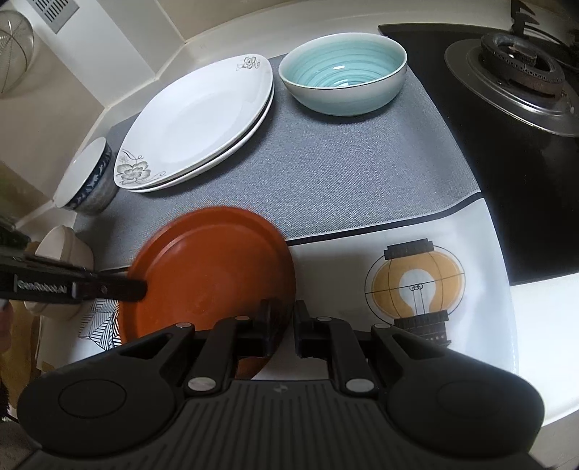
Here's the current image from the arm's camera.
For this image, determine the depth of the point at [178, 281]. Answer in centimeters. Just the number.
18.2
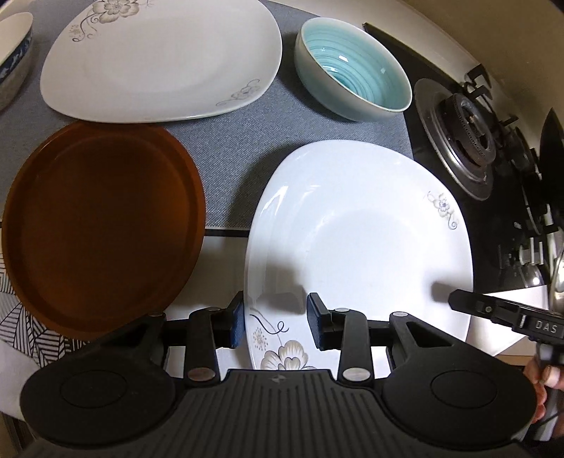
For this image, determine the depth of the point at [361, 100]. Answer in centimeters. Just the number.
17.2
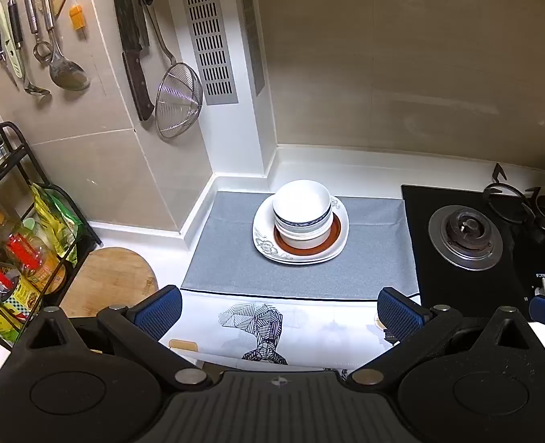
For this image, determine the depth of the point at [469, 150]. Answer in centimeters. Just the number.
71.2
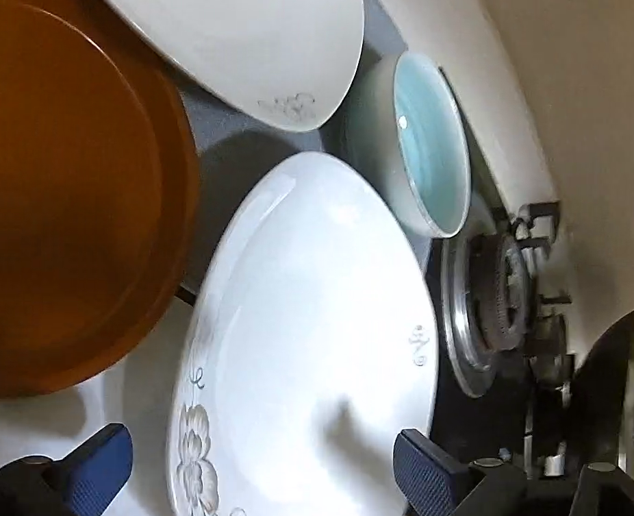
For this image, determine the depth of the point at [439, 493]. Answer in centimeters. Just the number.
11.0
